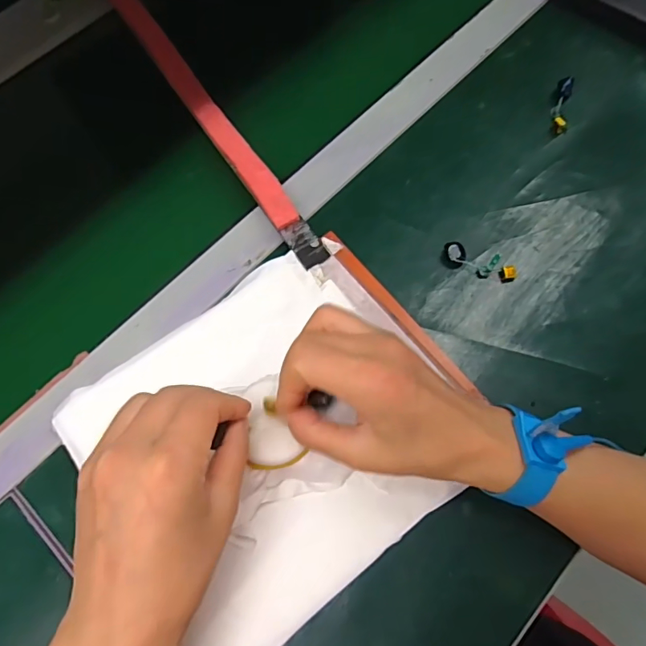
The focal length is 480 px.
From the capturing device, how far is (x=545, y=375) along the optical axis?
1.120 feet

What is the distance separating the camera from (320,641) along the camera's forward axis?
286mm

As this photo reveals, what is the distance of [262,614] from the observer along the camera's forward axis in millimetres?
288

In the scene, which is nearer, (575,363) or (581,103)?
(575,363)

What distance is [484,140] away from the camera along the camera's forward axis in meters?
0.426

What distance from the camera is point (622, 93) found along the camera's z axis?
1.406 feet

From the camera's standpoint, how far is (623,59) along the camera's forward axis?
1.457 ft

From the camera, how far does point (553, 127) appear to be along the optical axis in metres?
0.423

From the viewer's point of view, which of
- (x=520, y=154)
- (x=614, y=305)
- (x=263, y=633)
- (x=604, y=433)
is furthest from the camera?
(x=520, y=154)

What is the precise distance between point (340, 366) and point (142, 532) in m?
0.118

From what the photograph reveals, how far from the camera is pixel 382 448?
0.846ft

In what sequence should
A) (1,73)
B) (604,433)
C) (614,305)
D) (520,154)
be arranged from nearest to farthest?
(604,433)
(614,305)
(520,154)
(1,73)

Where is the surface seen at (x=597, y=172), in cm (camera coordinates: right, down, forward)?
(22.7, -12.4, 40.1)

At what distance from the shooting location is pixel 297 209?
1.323 ft

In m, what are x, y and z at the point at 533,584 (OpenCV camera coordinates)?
(0.129, 0.161, 0.295)

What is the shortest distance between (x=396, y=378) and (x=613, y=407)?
182 mm

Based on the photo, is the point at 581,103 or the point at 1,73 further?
the point at 1,73

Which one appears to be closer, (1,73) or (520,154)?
(520,154)

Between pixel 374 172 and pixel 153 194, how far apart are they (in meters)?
0.202

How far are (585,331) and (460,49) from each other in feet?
0.970

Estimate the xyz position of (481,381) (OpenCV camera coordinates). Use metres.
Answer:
(0.115, 0.043, 0.352)

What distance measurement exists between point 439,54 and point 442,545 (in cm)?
42.9

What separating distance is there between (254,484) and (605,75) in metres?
0.459
